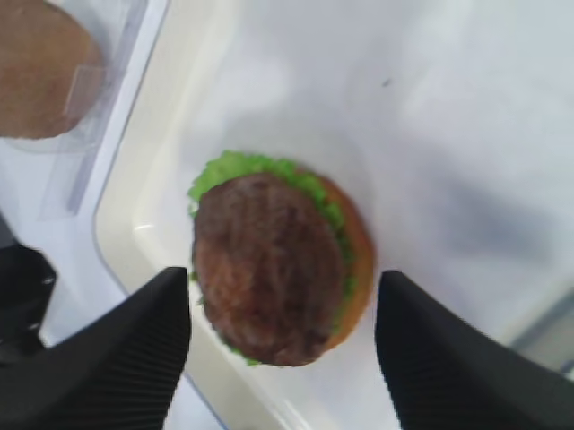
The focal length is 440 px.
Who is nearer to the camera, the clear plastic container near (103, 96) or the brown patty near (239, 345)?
the brown patty

